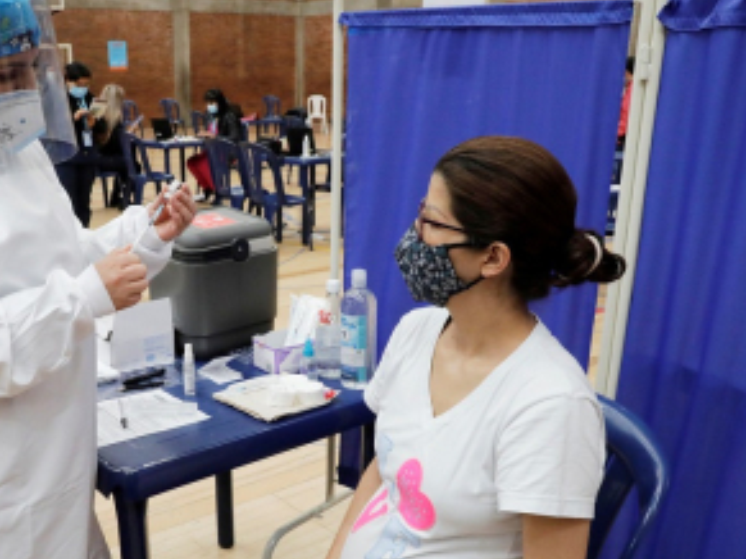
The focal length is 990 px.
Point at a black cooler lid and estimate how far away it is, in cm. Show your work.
Pixel: (221, 232)
Opposite edges: (173, 244), (270, 224)
Apparent size = √((270 - 173)² + (244 - 224)²) = 99 px
Actual size ≈ 19.1 cm
Distance from the camera = focal length × actual size / apparent size = 990 × 19.1 / 99 = 191.0 cm
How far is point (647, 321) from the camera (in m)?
1.565
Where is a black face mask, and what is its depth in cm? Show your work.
Pixel: (429, 270)
Opposite edges: (401, 242), (457, 293)
Apparent size = √((457 - 401)² + (293 - 242)²) = 76 px
Actual size ≈ 10.1 cm
Distance from the camera = focal length × actual size / apparent size = 990 × 10.1 / 76 = 131.6 cm
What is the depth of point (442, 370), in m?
1.371
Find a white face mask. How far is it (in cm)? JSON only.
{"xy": [1, 119], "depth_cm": 136.7}
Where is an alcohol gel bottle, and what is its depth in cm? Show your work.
Pixel: (357, 334)
Opposite edges: (357, 388), (360, 270)
Apparent size = √((360 - 357)² + (388 - 270)²) = 118 px
Actual size ≈ 21.2 cm
Distance from the camera = focal length × actual size / apparent size = 990 × 21.2 / 118 = 177.9 cm
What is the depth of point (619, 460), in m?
1.405
